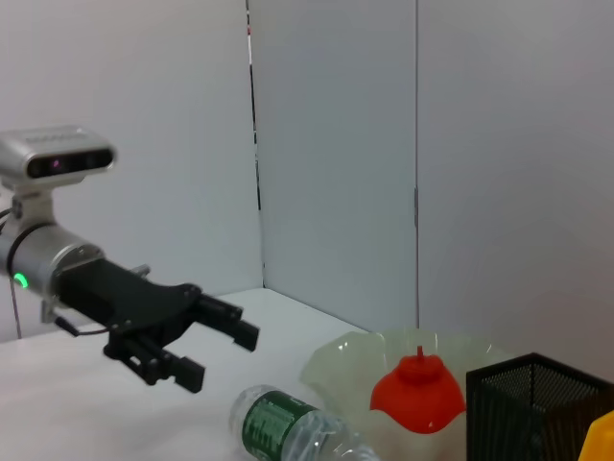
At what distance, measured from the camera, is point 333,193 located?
0.854 meters

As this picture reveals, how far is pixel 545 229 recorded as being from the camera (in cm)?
56.7

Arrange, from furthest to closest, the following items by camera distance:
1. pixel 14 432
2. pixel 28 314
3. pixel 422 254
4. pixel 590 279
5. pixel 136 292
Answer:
pixel 28 314, pixel 422 254, pixel 14 432, pixel 590 279, pixel 136 292

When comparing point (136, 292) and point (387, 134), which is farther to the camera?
point (387, 134)

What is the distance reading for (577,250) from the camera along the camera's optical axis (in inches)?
21.37

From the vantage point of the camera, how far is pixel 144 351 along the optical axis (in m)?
0.447

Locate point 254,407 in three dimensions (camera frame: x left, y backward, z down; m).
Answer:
(0.052, -0.512, 0.154)

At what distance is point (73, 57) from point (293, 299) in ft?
1.669

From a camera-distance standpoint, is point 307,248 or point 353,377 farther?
point 307,248

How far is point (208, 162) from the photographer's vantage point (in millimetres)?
991

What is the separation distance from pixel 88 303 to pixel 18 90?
0.498 metres

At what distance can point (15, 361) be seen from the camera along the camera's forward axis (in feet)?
2.582

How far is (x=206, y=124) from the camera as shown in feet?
3.207

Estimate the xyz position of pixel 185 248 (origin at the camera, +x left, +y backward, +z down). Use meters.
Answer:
(0.218, -0.994, 0.028)

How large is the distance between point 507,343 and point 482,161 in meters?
0.196

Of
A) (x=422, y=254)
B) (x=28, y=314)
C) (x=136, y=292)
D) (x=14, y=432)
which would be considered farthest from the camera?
(x=28, y=314)

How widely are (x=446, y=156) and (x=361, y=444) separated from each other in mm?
341

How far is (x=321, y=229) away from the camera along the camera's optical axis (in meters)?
0.896

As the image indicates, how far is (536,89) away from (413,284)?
0.288 m

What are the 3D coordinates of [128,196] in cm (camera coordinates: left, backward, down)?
(29.6, -93.1, -5.7)

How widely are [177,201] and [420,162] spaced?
45.3 centimetres

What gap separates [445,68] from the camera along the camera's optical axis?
0.640 metres

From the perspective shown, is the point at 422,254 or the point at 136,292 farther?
the point at 422,254
